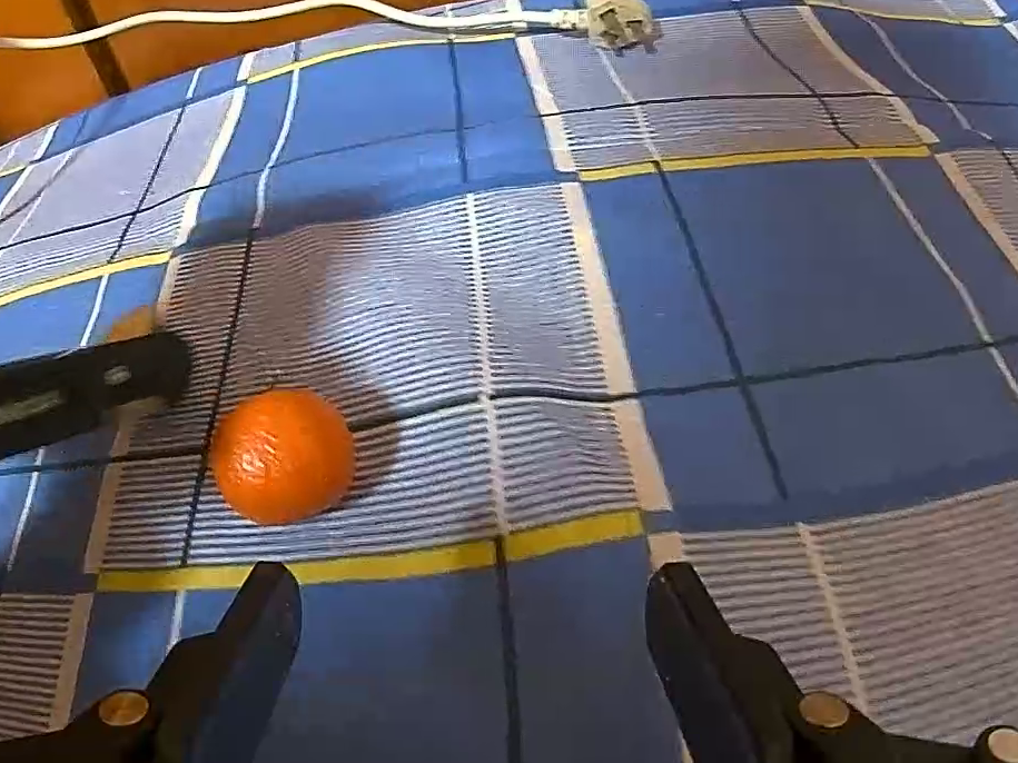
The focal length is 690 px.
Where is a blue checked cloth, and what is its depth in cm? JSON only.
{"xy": [860, 298], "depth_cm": 20.1}
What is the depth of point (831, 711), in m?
0.071
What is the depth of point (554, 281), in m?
0.227
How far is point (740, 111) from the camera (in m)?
0.273
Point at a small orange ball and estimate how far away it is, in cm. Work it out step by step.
Pixel: (285, 454)
Edge pixels: (259, 394), (305, 517)
Size in pixels = √((305 - 259)² + (517 - 394)²) = 131 px
True size ≈ 3.4 cm
Depth = focal length · true size / size in pixels = 690 · 3.4 / 131 = 17.9 cm
